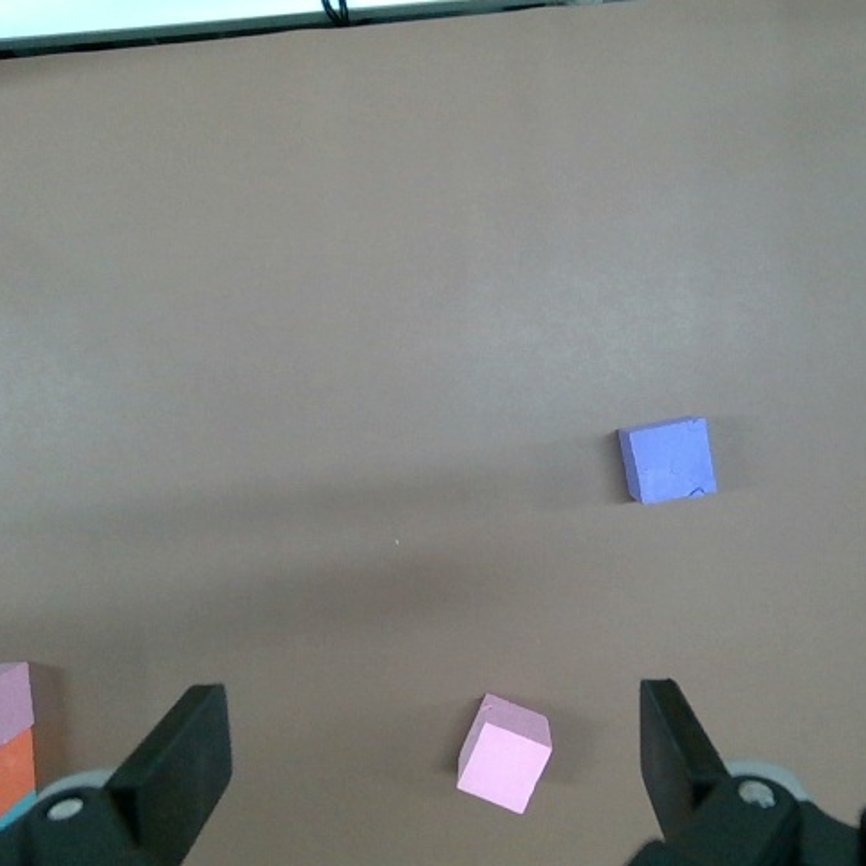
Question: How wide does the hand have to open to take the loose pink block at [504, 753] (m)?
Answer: 0.069 m.

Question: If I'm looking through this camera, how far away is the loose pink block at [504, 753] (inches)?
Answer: 22.2 in.

